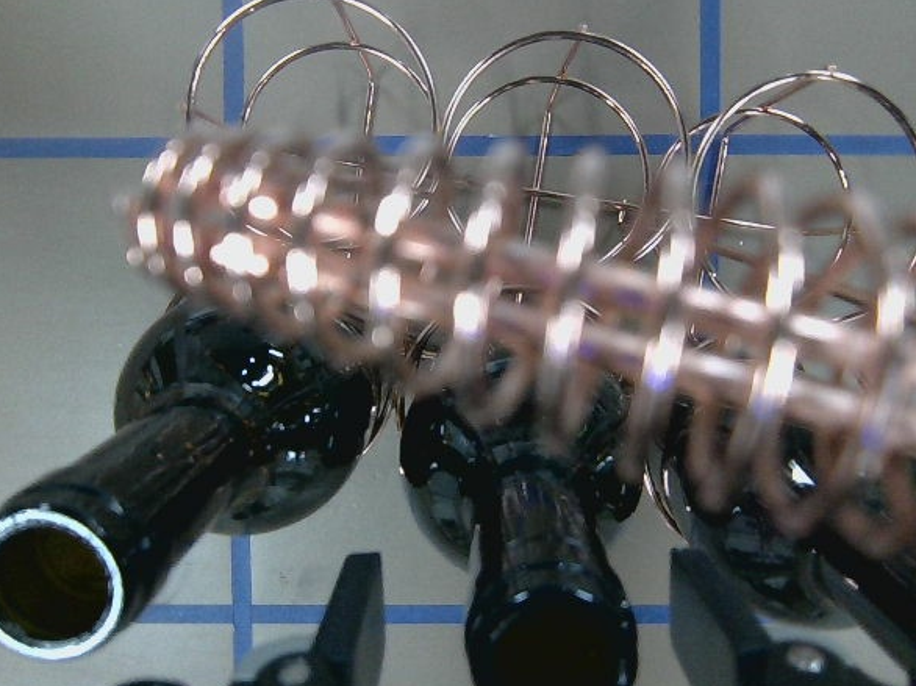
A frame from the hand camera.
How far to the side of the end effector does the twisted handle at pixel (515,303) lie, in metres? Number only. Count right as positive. -0.009
